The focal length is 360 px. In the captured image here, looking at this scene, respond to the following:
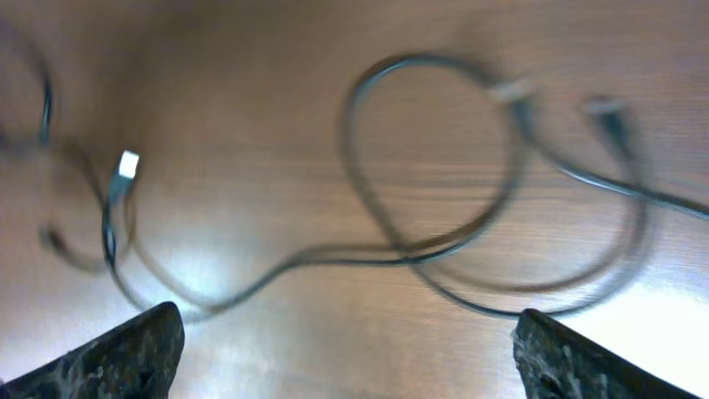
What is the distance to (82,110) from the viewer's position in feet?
1.273

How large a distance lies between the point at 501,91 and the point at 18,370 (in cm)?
71.6

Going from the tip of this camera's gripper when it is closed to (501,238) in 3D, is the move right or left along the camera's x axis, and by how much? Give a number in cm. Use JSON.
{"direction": "right", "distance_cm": 11.3}

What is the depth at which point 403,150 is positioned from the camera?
283 millimetres

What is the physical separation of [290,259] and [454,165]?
6.62 inches

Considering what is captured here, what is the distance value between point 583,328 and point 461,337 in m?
0.088

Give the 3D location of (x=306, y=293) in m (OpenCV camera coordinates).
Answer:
(-0.042, 0.088, 0.333)

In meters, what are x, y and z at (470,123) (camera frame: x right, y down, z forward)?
(0.088, -0.055, 0.264)

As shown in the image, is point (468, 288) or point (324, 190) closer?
point (468, 288)

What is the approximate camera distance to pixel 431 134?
0.899ft

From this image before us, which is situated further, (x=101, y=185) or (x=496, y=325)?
(x=101, y=185)

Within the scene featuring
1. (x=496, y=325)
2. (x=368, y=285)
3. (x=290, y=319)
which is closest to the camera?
(x=496, y=325)

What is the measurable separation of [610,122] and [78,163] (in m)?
0.509

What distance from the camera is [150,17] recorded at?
1.116ft

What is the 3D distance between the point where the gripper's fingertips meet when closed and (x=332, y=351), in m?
0.264

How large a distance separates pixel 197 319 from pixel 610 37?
1.424 ft

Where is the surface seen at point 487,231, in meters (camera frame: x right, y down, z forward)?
(0.104, 0.025, 0.272)

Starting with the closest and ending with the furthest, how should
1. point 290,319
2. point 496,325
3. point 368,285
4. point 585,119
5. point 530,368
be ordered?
1. point 530,368
2. point 585,119
3. point 496,325
4. point 368,285
5. point 290,319

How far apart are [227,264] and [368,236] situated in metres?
0.151

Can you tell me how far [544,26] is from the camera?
0.239m

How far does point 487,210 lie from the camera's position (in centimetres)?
27.0

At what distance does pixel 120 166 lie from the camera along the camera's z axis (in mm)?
383

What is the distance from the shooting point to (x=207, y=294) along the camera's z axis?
0.373 metres

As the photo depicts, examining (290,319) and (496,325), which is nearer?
(496,325)

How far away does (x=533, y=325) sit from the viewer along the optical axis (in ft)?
0.287

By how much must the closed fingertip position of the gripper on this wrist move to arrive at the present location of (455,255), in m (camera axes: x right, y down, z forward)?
(0.083, 0.010, 0.188)

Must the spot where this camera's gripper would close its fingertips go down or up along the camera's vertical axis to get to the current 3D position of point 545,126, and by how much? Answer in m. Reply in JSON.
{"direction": "up", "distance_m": 0.084}
